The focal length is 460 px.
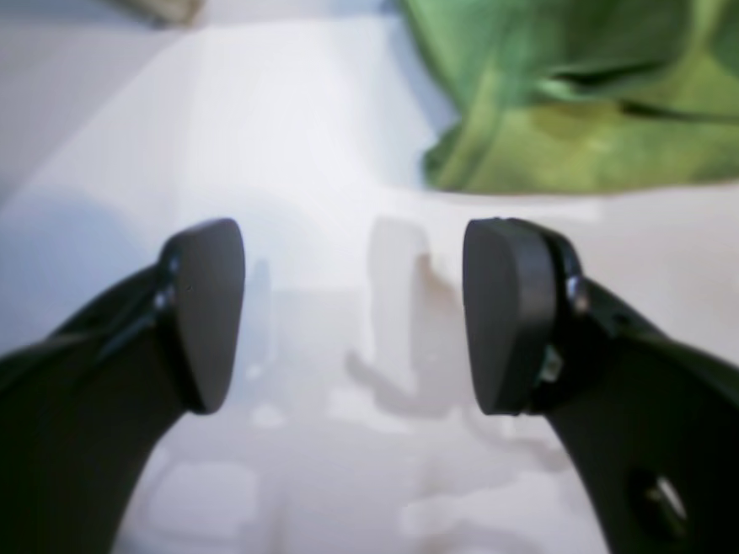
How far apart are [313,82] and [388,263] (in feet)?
0.236

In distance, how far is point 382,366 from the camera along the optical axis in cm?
18.4

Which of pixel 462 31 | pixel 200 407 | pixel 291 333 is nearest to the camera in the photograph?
pixel 200 407

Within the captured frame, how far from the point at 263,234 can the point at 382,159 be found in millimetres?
55

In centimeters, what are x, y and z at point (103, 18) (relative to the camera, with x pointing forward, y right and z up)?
(17.7, -10.5, 10.2)

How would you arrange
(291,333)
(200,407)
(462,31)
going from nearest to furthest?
1. (200,407)
2. (462,31)
3. (291,333)

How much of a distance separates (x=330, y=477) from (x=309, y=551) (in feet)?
0.141

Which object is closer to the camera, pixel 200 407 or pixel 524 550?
pixel 200 407

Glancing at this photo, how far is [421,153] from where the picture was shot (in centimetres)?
16.4

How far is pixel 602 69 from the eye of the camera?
0.410ft

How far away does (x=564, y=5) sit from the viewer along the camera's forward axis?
4.81 inches

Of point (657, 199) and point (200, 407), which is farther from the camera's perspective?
point (657, 199)

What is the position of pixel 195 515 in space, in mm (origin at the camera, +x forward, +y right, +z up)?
(211, -81, -111)

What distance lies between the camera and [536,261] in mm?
79

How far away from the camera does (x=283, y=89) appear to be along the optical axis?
0.169 meters

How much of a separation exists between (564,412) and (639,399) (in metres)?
0.019

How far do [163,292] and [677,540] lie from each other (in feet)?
0.289

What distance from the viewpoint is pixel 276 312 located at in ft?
0.609

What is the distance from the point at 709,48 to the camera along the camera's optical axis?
5.00 inches

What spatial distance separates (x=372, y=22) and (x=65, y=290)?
0.173m

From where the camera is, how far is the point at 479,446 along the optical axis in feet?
0.614

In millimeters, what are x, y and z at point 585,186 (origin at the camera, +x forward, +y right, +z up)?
(152, 71, 30)

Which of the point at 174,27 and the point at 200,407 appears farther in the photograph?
the point at 174,27
